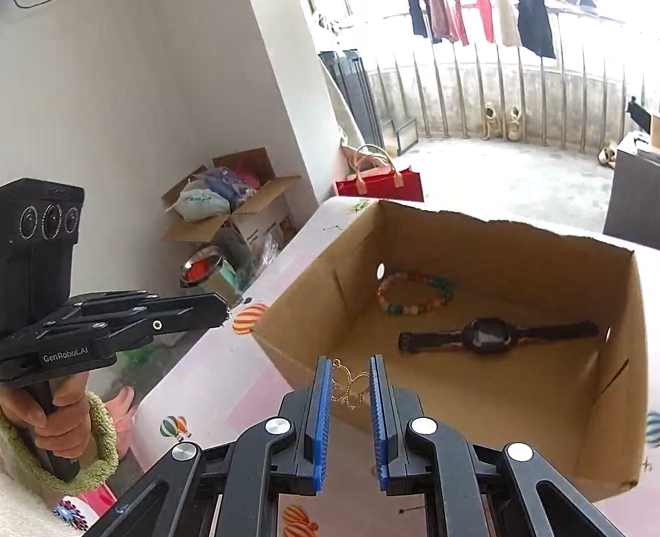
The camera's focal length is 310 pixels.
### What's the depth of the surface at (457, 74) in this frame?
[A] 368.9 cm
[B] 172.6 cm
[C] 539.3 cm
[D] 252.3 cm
[B] 172.6 cm

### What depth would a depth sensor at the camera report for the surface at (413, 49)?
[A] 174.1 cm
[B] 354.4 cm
[A] 174.1 cm

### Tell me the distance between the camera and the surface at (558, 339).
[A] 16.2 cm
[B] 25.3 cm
[B] 25.3 cm

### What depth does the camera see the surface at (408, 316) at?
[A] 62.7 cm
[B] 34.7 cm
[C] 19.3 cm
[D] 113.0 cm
[B] 34.7 cm

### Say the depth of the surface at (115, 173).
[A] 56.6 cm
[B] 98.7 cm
[B] 98.7 cm

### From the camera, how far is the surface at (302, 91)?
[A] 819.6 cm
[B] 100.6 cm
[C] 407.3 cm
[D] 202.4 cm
[B] 100.6 cm

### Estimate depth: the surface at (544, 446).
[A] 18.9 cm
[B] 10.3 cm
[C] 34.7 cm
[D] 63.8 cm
[A] 18.9 cm

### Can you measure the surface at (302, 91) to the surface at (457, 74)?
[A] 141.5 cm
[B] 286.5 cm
[A] 141.5 cm

